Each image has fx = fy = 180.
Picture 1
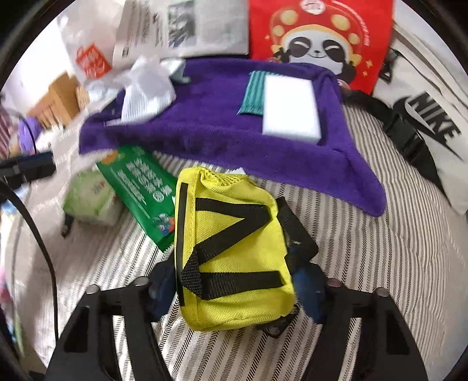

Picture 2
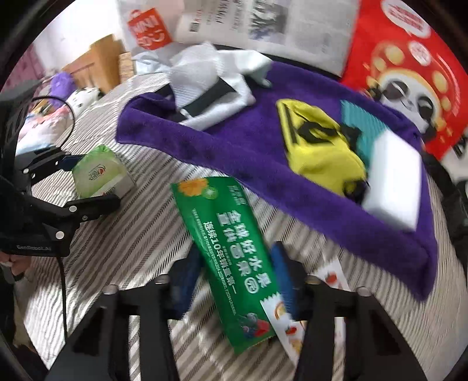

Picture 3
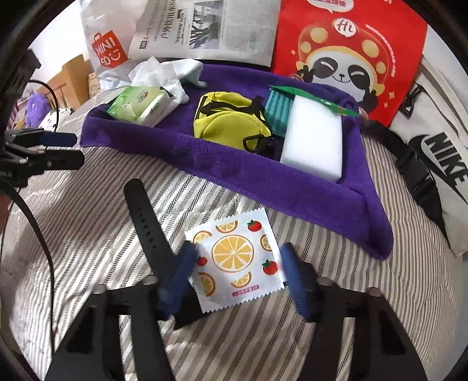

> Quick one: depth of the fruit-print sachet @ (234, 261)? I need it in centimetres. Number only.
11.9
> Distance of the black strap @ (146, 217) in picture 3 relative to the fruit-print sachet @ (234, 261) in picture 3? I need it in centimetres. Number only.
7.8
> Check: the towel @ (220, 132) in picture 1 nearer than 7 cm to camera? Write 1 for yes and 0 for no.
0
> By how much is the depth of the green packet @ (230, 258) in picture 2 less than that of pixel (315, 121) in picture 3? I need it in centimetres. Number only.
3.1
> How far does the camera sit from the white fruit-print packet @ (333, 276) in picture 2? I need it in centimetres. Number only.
11.1
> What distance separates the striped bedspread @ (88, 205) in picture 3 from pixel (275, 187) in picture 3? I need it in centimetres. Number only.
18.0
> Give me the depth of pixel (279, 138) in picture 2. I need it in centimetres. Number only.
17.0
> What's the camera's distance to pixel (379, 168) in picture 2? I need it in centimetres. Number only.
11.5
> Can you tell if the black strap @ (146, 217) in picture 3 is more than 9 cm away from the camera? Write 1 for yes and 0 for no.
1
